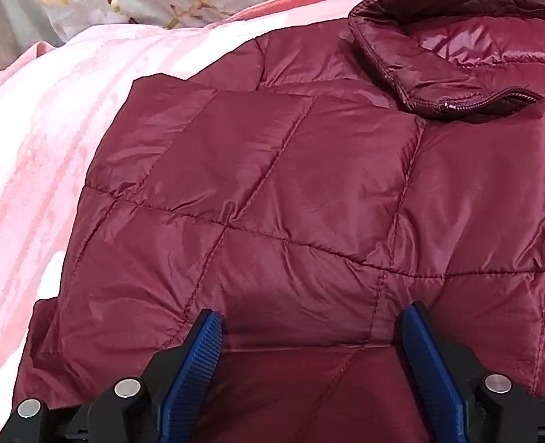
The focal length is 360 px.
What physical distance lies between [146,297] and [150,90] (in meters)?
0.126

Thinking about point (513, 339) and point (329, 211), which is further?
point (329, 211)

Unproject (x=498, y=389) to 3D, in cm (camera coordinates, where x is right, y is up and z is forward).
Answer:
(4.8, -3.7, 6.1)

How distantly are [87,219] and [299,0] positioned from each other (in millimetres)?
317

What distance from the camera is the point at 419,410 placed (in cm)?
7.5

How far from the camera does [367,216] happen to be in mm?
124

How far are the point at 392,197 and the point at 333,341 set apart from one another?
5.5 cm

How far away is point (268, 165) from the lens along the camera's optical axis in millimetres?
144

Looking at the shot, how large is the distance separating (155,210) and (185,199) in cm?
1.4

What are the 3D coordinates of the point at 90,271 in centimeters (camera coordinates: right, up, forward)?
(-7.5, -2.0, 13.4)

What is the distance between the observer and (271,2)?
0.355 metres

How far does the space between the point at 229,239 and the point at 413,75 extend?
0.398ft

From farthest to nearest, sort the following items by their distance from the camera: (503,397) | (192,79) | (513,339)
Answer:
(192,79) → (513,339) → (503,397)

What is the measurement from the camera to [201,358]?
0.095 meters

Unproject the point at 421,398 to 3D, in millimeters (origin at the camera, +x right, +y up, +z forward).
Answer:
(37, -46, 79)

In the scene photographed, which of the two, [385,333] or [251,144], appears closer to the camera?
[385,333]

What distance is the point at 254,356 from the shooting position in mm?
111

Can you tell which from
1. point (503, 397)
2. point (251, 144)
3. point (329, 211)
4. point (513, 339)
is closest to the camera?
point (503, 397)

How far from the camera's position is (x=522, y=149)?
4.26 inches

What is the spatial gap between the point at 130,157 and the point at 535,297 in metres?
0.171

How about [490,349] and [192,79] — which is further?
[192,79]

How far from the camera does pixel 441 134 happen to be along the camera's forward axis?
0.139 m

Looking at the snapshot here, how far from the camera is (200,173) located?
0.148 m
